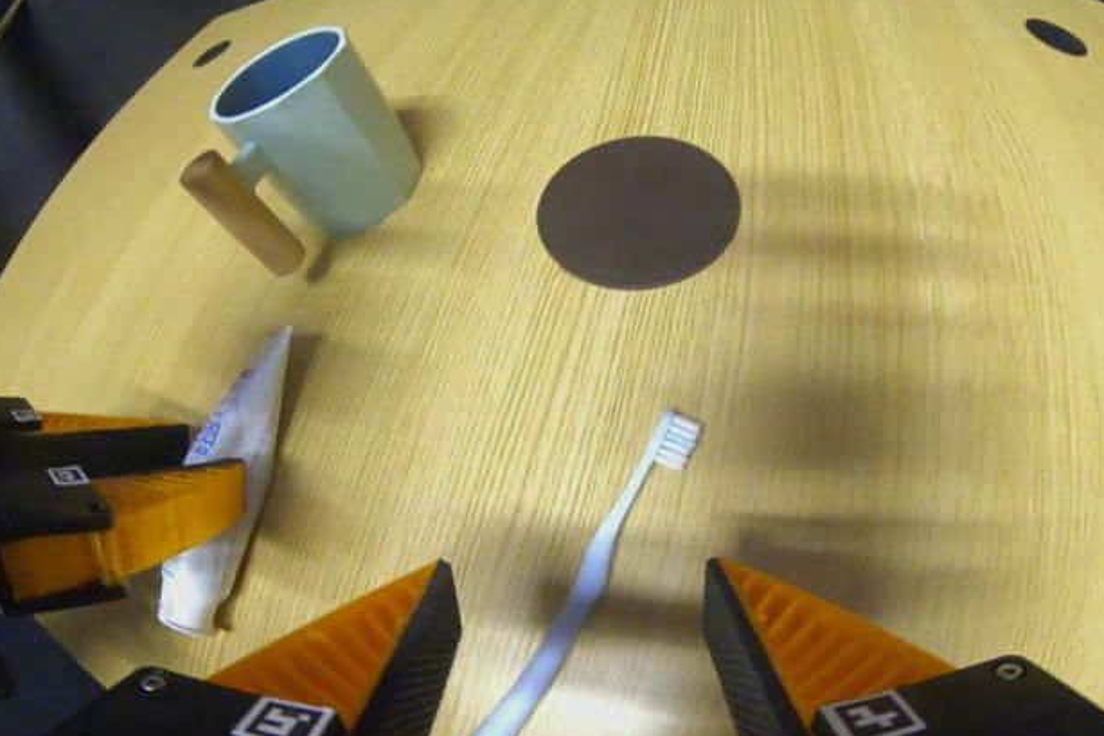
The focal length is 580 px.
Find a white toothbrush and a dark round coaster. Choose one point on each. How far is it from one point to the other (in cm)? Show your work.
White toothbrush: pixel (675, 439), depth: about 17.5 cm
Dark round coaster: pixel (642, 200), depth: about 23.0 cm
Offset in the image plane: about 9.9 cm
Depth offset = 23.0 - 17.5 = 5.5 cm
Total distance = sqrt(offset in the image plane^2 + depth offset^2) = sqrt(9.9^2 + 5.5^2) = 11.3 cm
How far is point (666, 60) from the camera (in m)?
0.280
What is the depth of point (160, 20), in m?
0.443
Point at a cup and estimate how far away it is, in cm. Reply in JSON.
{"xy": [306, 119], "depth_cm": 19.1}
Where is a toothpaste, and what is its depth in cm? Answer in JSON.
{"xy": [243, 425], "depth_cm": 19.7}
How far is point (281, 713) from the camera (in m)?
0.062
